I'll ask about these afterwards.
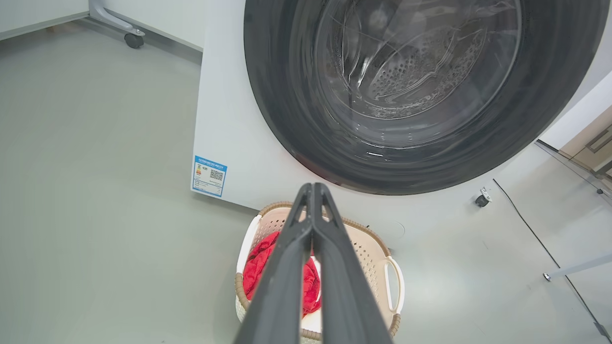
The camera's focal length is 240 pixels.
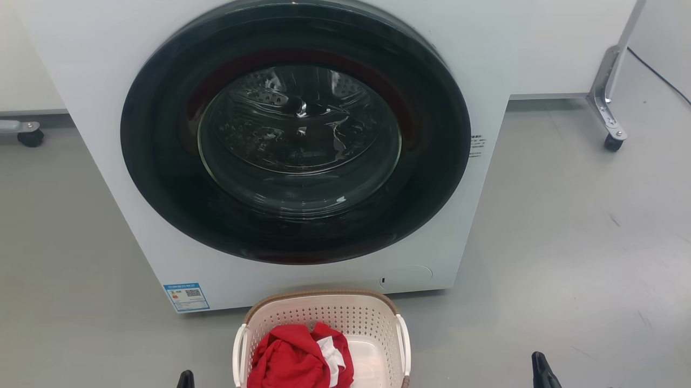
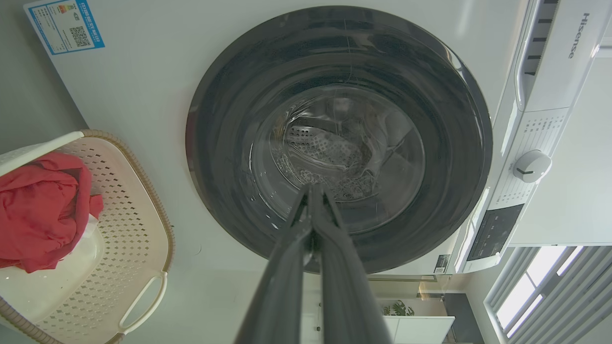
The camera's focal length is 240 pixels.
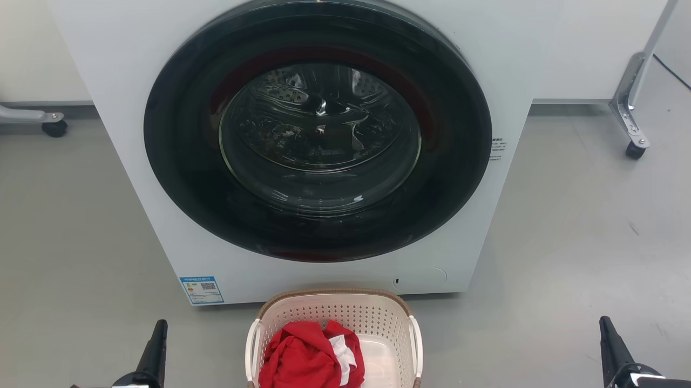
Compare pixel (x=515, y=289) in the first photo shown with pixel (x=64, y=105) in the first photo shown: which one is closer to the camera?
Pixel (x=64, y=105) in the first photo shown
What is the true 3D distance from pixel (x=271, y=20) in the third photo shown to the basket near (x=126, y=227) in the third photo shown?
17.6 inches
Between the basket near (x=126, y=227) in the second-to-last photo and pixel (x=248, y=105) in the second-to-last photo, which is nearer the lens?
Pixel (x=248, y=105) in the second-to-last photo
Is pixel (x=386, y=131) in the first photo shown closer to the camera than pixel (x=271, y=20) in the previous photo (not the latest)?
No
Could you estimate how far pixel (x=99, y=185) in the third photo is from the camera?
16.0 inches
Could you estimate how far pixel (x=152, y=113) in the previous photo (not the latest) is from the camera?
15.8 inches
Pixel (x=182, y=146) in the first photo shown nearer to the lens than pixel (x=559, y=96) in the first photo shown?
No
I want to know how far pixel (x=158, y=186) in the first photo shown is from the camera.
23.1 inches
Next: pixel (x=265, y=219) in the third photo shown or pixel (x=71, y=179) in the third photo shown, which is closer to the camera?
Pixel (x=71, y=179) in the third photo shown
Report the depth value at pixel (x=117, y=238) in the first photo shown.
18.6 inches
